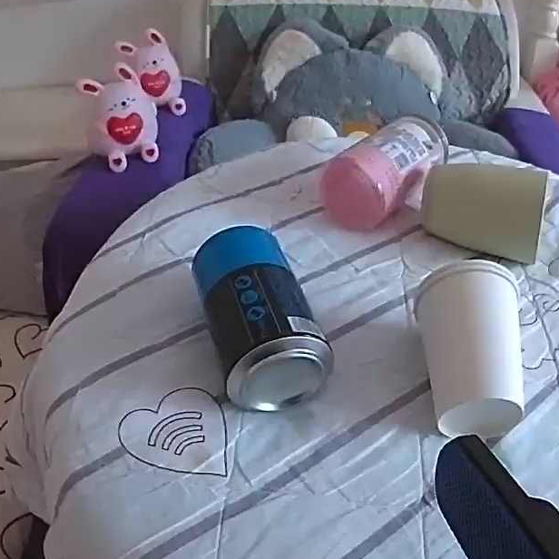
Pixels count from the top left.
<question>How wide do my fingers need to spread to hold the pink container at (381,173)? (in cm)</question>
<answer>To fit around the pink container at (381,173), the fingers should spread 6.7 cm.</answer>
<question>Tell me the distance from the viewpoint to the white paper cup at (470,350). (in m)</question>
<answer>Relative to the camera, the white paper cup at (470,350) sits at a depth of 0.293 m.</answer>
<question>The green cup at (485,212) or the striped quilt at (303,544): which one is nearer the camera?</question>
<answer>Weighing the green cup at (485,212) against the striped quilt at (303,544) for camera distance, the nearer is the striped quilt.</answer>
